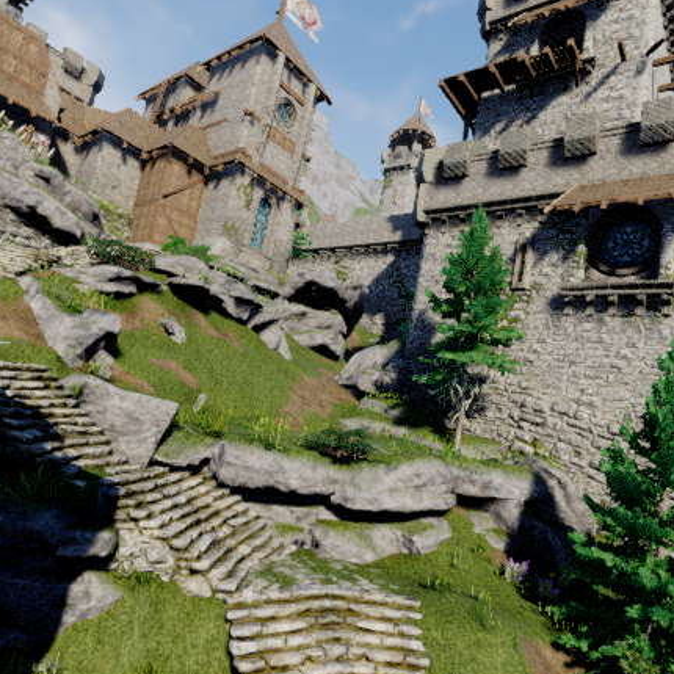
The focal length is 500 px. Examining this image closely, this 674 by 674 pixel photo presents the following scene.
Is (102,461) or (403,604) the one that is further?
(102,461)

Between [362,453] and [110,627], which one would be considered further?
[362,453]

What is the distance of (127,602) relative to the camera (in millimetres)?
9355

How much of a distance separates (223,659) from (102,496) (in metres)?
3.95

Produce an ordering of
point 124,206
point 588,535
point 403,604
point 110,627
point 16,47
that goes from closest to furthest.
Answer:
point 110,627, point 403,604, point 588,535, point 16,47, point 124,206

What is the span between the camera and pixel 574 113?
29.5 metres

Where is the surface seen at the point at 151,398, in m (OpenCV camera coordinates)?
(-4.95, 1.67, 13.47)

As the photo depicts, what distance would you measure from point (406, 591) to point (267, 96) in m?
33.6

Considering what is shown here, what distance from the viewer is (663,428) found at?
11.6 metres

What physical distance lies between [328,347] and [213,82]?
22347 mm

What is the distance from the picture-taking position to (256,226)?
116ft

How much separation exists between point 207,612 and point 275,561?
2.72 meters

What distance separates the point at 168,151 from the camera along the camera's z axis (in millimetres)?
33299

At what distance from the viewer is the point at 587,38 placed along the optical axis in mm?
29955

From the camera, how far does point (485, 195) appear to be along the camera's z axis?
25.1m

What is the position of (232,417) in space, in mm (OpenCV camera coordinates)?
(-3650, 2859, 17597)

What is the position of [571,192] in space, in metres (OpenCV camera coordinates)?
(10.34, -6.36, 22.16)

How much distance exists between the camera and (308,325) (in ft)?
105

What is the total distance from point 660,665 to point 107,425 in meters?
13.8

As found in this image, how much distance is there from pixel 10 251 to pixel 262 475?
41.0 ft

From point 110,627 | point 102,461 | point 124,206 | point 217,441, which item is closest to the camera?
point 110,627

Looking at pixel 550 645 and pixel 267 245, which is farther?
pixel 267 245

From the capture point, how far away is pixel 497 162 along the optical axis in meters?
25.1
